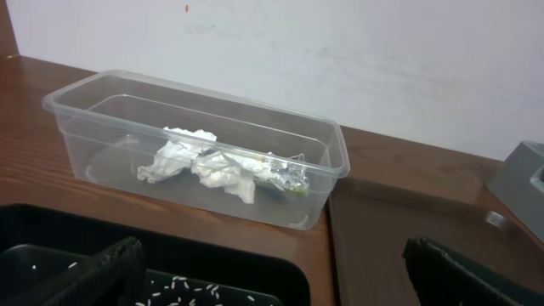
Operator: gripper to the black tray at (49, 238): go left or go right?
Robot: left
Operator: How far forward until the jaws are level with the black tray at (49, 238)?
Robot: 11.3 cm
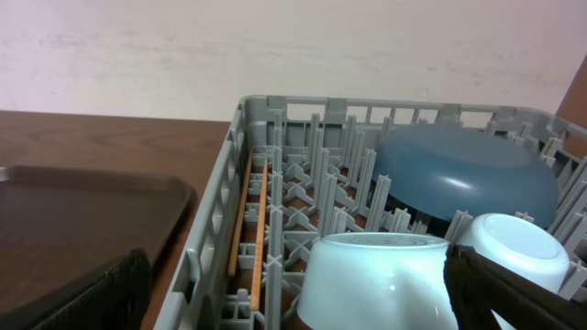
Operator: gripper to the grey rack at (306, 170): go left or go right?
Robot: right
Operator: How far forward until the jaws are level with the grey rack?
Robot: 33.6 cm
